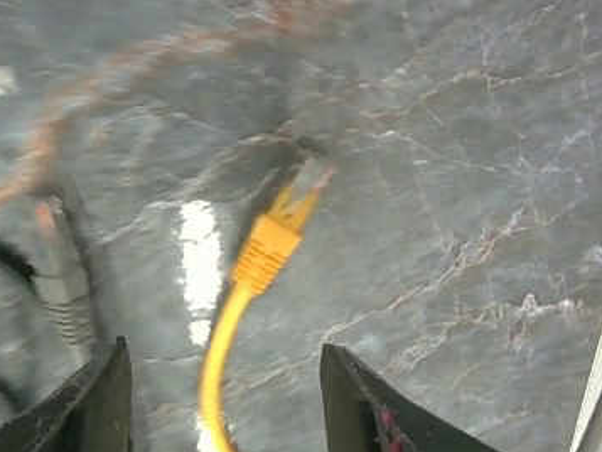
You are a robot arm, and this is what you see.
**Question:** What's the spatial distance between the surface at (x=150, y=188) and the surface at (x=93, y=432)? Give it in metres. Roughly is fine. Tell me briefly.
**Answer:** The surface at (x=93, y=432) lies at a distance from the surface at (x=150, y=188) of about 0.09 m.

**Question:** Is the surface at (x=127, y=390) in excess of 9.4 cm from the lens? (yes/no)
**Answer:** yes

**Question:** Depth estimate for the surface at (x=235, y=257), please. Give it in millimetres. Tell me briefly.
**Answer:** In camera coordinates, the surface at (x=235, y=257) has a depth of 196 mm.

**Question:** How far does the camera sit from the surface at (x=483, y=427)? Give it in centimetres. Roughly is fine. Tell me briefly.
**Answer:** The surface at (x=483, y=427) has a depth from the camera of 24 cm.

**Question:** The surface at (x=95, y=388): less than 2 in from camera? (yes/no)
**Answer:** no

